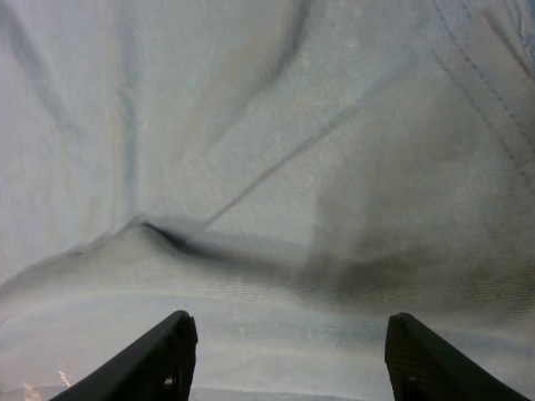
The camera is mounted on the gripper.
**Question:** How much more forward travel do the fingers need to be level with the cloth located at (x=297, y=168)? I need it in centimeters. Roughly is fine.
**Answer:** 7

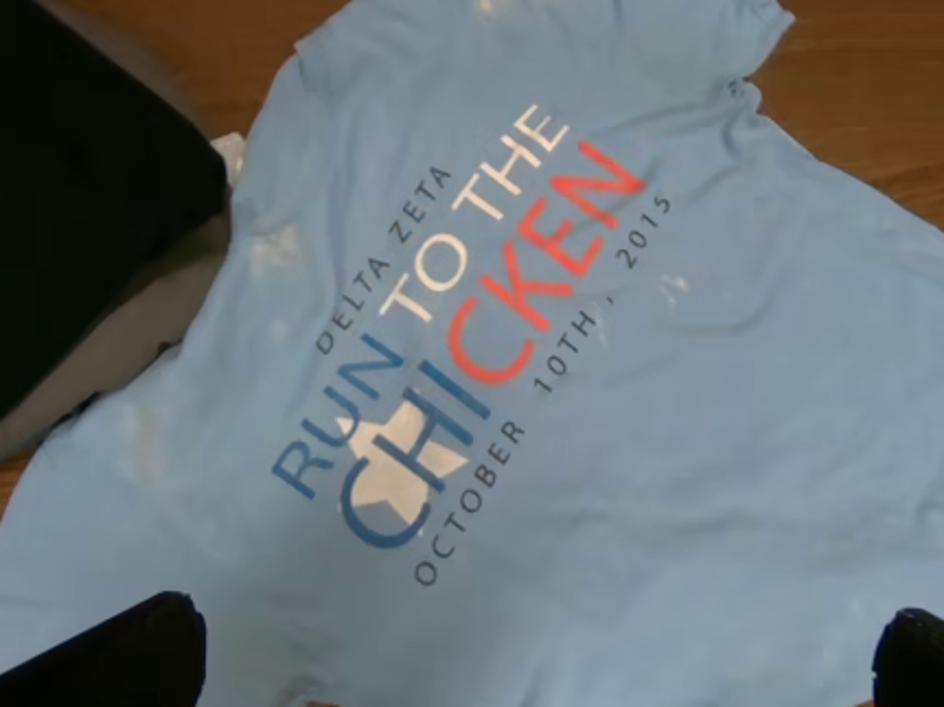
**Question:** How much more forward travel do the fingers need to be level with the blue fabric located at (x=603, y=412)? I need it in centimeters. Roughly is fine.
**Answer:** 35

